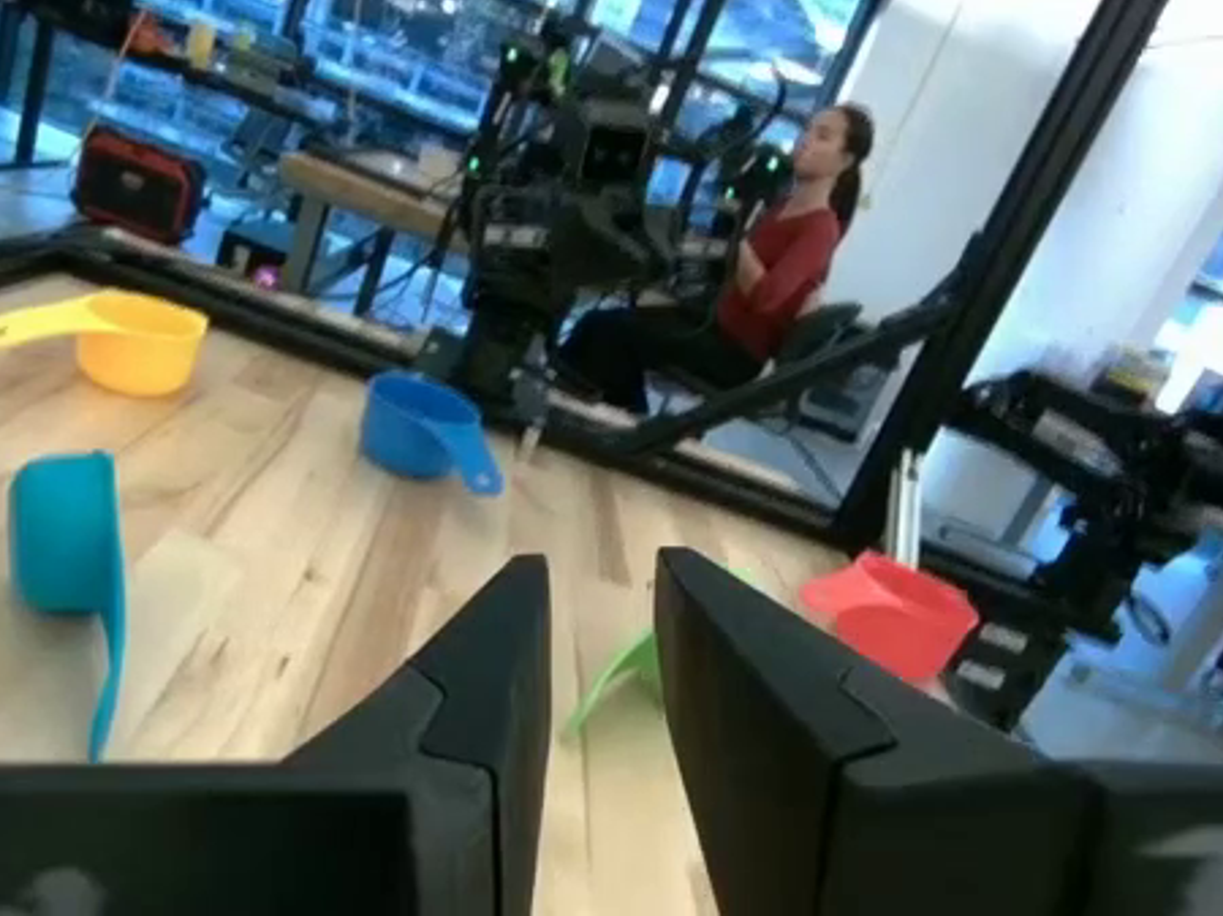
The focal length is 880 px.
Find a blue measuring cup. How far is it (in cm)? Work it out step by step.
Pixel: (422, 436)
Endpoints: (366, 415), (488, 443)
Apparent span = √((488 − 366)² + (443 − 415)²) = 125 px
Physical span ≈ 8.6 cm
Distance = focal length × physical span / apparent span = 880 × 8.6 / 125 = 60.5 cm
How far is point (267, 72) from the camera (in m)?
3.737
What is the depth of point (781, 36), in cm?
404.2
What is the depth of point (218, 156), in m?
3.713
